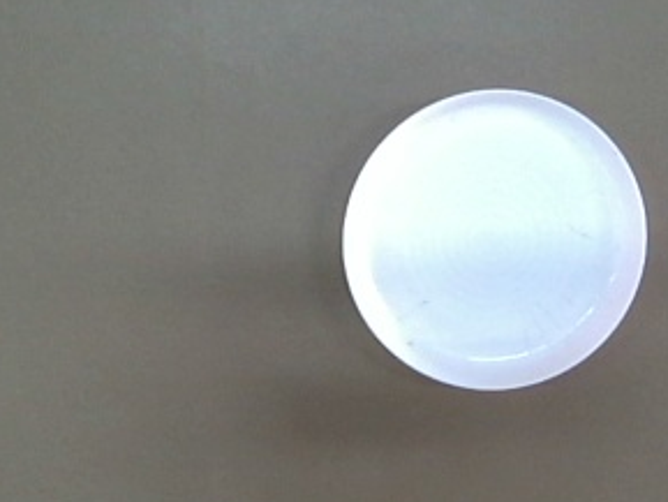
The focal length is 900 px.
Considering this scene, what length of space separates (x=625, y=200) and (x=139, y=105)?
30.1 cm

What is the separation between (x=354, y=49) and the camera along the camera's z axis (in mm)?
544

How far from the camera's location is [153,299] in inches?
22.59

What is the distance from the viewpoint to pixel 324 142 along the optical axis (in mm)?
553

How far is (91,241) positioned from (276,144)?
13.1 centimetres

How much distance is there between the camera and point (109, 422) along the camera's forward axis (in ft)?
1.928

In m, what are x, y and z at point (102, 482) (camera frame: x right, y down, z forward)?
(-0.151, 0.152, 0.594)

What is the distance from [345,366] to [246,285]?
0.082 metres

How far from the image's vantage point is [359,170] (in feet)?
1.821

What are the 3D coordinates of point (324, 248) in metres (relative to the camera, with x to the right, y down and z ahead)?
(-0.005, -0.001, 0.563)

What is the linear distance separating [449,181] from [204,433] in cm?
22.7

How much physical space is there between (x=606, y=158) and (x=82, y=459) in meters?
0.386

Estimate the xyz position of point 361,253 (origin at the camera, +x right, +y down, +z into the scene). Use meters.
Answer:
(0.018, 0.002, 0.552)

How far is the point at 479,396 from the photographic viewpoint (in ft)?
1.878

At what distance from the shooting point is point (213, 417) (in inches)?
22.98

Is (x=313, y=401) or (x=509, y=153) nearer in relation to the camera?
(x=509, y=153)

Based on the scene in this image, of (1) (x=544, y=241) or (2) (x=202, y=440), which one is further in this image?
(2) (x=202, y=440)

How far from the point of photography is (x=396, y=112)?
1.798 feet

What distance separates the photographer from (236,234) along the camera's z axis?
565 mm

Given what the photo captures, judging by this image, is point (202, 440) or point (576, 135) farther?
point (202, 440)

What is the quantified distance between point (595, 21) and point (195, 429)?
358 millimetres
